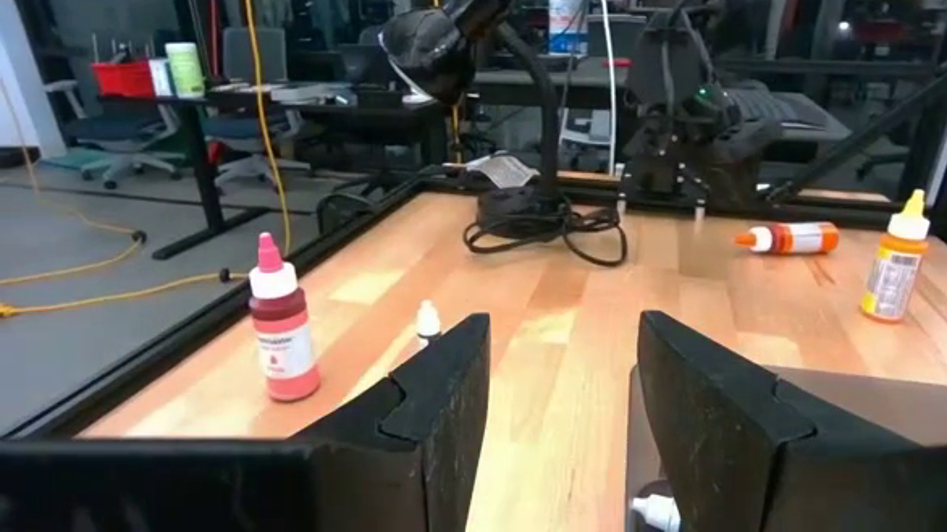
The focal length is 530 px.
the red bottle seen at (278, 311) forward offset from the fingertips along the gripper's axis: 21 cm.
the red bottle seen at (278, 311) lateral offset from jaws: 17 cm to the left.
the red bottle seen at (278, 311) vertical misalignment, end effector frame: 10 cm down.
